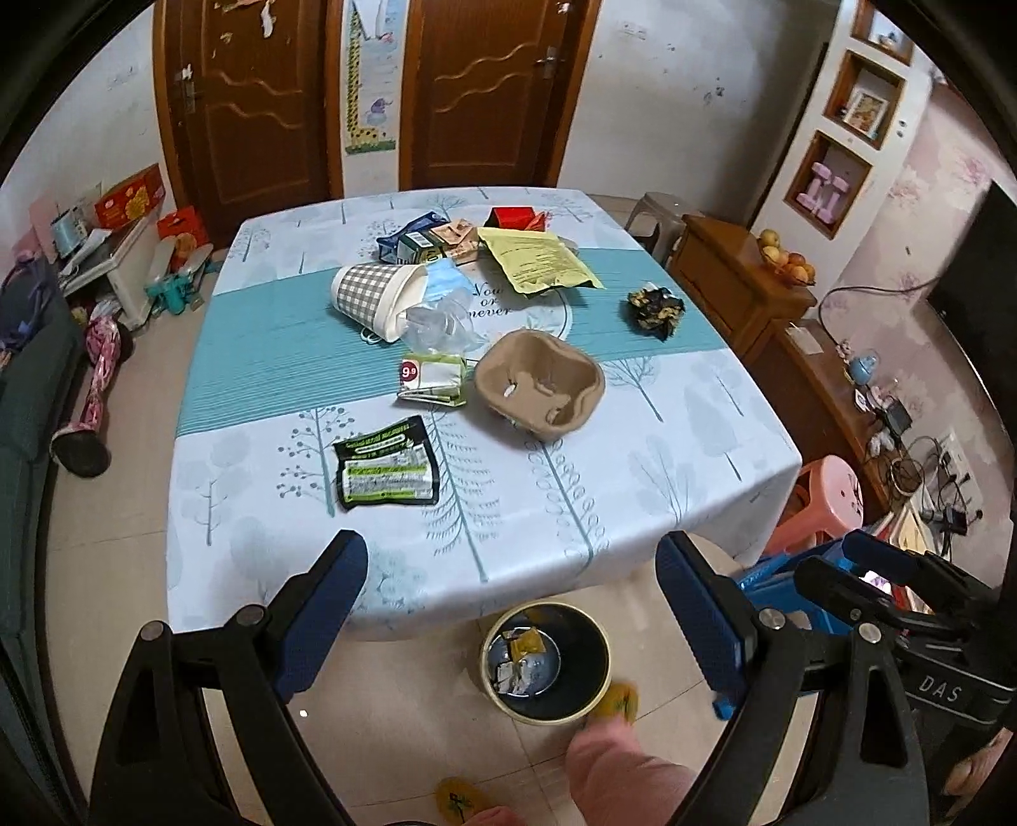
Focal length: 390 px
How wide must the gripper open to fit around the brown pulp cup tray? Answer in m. 0.107 meters
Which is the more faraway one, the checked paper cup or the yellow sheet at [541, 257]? the yellow sheet
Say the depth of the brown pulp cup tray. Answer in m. 0.373 meters
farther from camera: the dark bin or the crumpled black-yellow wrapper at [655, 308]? the dark bin
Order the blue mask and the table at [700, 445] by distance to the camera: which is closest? the table
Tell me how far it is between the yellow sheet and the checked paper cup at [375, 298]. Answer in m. 0.202 meters
